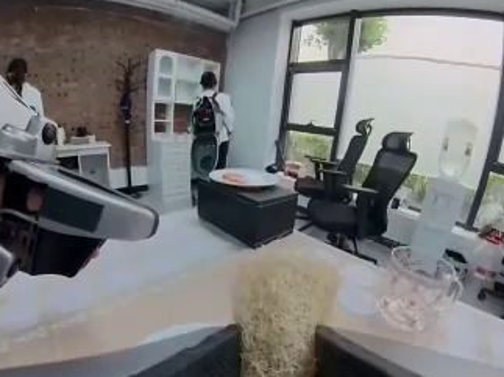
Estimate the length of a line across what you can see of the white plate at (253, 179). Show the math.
Actual size ~ 14.0 cm
Edge pixels: (211, 178), (276, 178)
Size in pixels = 276 - 211 = 65 px
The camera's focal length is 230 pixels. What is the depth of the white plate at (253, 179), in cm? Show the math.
Distance from the camera = focal length * actual size / size in pixels = 230 * 14.0 / 65 = 49.5 cm
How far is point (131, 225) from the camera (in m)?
0.142
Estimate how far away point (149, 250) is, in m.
0.385
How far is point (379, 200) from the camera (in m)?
1.618
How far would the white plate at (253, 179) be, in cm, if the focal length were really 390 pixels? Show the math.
Distance from the camera = focal length * actual size / size in pixels = 390 * 14.0 / 65 = 84.0 cm
